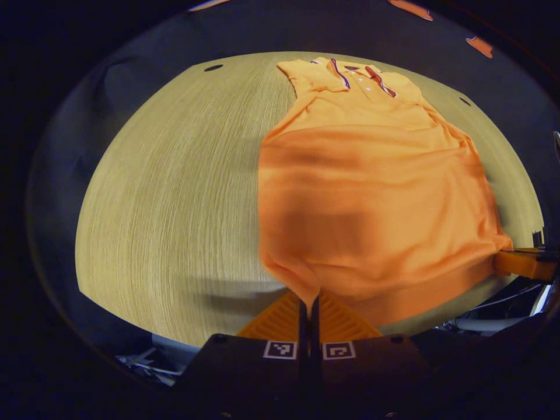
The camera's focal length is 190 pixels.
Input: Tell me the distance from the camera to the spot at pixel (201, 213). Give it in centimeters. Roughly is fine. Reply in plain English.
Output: 18 centimeters or so.
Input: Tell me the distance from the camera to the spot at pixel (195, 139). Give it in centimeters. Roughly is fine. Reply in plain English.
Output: 22 centimeters or so.
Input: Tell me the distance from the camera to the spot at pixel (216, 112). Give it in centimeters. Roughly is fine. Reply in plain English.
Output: 24 centimeters or so.
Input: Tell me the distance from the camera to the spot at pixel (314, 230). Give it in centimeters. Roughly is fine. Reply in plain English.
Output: 17 centimeters or so.
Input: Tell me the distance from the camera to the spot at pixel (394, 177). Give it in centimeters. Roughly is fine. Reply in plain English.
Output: 17 centimeters or so.
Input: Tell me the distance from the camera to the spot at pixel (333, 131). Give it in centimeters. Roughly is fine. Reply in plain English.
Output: 20 centimeters or so.
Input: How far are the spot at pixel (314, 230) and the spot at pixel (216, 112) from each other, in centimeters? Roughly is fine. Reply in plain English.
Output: About 25 centimeters apart.
